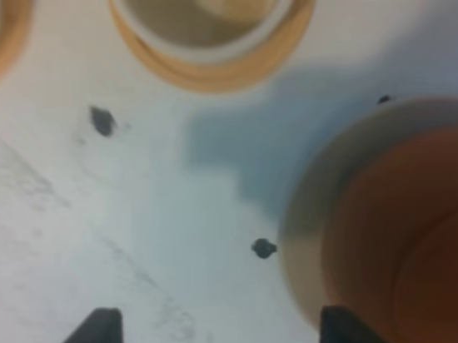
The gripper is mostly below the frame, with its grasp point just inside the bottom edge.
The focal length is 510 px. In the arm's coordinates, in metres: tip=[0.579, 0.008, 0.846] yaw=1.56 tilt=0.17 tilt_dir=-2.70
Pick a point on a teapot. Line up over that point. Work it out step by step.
Teapot: pixel (410, 250)
Spot straight below the gripper: (219, 224)
Offset right in the picture ≈ 0.053 m
Offset up in the picture ≈ 0.012 m (as if seen from straight overhead; perspective puts the point's pixel below the landing spot)
Picture right, in the arm's axes = (cos(yaw), sin(yaw)) = (cos(1.56), sin(1.56)) = (0.011, 1.000)
Picture up, in the arm's axes = (-sin(yaw), cos(yaw)) = (-1.000, 0.011)
Move = offset right · picture right + offset up · picture up = 0.053 · (0.011, 1.000) + 0.012 · (-1.000, 0.011) = (-0.011, 0.053) m
New position = tip + move = (0.579, 0.008) + (-0.011, 0.053) = (0.568, 0.061) m
Length of the move = √((-0.011)² + 0.053²) = 0.054 m
Lined up already (within 0.02 m)? 0.054 ≥ 0.02, so no
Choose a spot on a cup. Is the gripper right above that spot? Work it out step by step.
Cup: pixel (211, 21)
Spot straight below the gripper: (219, 224)
Offset right in the picture ≈ -0.005 m
Offset up in the picture ≈ 0.076 m
Picture right, in the arm's axes = (cos(yaw), sin(yaw)) = (cos(1.56), sin(1.56)) = (0.011, 1.000)
Picture up, in the arm's axes = (-sin(yaw), cos(yaw)) = (-1.000, 0.011)
Move = offset right · picture right + offset up · picture up = -0.005 · (0.011, 1.000) + 0.076 · (-1.000, 0.011) = (-0.076, -0.004) m
New position = tip + move = (0.579, 0.008) + (-0.076, -0.004) = (0.503, 0.004) m
Length of the move = √((-0.076)² + (-0.004)²) = 0.076 m
Lined up (within 0.02 m)? 0.076 ≥ 0.02, so no
